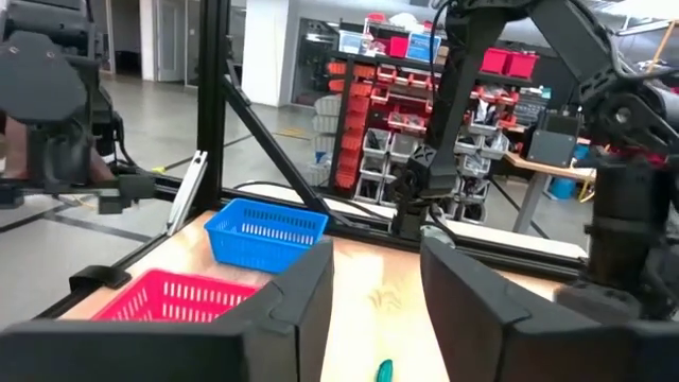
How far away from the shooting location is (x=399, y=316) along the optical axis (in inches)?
16.82

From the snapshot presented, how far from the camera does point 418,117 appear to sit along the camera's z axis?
2.146m

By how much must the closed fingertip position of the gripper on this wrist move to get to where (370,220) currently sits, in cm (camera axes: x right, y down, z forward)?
(4.5, 3.4, 53.9)

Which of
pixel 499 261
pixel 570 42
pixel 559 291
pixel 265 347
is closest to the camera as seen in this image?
pixel 265 347

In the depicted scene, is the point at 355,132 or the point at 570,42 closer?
the point at 570,42

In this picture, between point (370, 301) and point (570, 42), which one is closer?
point (570, 42)

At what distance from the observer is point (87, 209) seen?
2198 mm

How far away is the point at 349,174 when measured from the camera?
8.452 feet

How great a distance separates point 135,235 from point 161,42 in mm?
4181

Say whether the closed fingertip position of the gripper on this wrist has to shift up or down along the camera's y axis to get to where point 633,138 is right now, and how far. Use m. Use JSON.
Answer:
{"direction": "up", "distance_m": 0.066}

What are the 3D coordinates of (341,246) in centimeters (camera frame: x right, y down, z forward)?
(-0.1, 9.1, 57.3)

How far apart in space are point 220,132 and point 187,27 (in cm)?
543.3

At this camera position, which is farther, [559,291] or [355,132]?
[355,132]

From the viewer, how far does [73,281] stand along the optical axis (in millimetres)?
393

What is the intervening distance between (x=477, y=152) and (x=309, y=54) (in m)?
3.526

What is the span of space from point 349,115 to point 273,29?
3040 millimetres

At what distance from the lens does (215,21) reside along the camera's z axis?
51.3 cm

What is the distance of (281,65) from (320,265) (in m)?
5.209

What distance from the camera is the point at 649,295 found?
303 mm

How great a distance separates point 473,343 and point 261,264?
1.386 ft

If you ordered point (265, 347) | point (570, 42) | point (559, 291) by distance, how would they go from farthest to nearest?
point (570, 42), point (559, 291), point (265, 347)

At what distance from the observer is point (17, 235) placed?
1.824m

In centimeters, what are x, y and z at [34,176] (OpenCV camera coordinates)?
(-26.2, -1.3, 28.9)

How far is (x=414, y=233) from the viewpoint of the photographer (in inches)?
23.30

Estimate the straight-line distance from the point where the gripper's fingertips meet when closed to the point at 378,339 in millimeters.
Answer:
316

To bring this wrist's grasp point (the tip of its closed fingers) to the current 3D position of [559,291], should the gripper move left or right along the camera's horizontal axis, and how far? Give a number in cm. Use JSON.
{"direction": "right", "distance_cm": 18.7}

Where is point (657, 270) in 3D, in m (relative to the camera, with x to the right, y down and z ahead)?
(0.279, 0.069, 0.299)
